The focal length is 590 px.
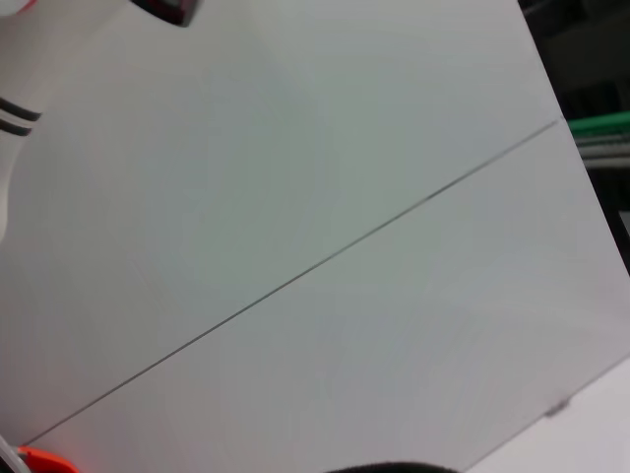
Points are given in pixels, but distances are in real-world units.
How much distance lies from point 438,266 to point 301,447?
323 millimetres

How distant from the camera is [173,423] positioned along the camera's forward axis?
31.04 inches

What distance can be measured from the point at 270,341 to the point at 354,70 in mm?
392

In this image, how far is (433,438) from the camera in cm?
89.1

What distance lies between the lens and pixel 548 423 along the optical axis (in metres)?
0.918

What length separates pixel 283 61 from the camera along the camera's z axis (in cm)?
80.1

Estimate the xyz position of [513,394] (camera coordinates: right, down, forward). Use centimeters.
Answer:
(29.5, 23.9, 92.4)

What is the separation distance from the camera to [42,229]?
0.735m

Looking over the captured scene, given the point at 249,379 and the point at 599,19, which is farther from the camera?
the point at 599,19

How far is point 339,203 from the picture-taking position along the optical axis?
2.727 ft

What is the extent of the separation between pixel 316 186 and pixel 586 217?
17.46 inches

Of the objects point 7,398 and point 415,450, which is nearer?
point 7,398

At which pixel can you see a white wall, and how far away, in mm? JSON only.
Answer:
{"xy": [315, 237], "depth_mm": 824}

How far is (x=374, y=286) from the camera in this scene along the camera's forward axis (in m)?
0.852

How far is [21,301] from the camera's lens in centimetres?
73.4

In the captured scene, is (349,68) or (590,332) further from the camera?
(590,332)

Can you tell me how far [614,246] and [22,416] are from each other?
0.885 m

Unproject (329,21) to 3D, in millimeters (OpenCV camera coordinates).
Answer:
(11, -296, 817)
